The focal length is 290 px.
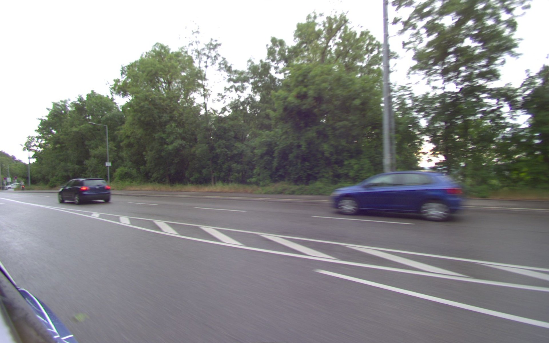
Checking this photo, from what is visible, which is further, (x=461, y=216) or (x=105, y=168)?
(x=105, y=168)

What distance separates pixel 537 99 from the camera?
1160 cm

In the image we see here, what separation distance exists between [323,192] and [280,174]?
14.5 feet

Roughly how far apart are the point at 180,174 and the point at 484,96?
27519 millimetres

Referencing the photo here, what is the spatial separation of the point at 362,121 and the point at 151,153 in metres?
27.1

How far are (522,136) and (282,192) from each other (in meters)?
11.6

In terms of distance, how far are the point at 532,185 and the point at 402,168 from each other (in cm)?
560

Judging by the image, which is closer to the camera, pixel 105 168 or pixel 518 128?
pixel 518 128

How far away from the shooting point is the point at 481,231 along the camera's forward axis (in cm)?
737

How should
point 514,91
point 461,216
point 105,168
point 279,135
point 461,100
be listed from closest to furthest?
1. point 461,216
2. point 514,91
3. point 461,100
4. point 279,135
5. point 105,168

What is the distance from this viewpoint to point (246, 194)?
19.2 metres

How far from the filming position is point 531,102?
11351mm

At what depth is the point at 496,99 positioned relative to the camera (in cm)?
1361

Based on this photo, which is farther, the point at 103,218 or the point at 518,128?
the point at 518,128

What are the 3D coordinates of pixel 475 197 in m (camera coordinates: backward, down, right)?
(-7.47, 0.70, 5.38)

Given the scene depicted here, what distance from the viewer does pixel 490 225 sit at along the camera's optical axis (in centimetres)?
721

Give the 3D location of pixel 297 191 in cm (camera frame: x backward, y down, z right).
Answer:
(-1691, 119, 162)

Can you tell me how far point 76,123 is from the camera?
4102 centimetres

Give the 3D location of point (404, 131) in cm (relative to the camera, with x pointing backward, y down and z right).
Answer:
(-1369, -181, 642)

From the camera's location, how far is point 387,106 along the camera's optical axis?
14.1 m

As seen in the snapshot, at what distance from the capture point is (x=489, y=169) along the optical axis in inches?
511

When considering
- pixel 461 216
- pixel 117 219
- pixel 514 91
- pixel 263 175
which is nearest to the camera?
pixel 461 216

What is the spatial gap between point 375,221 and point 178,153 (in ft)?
69.3
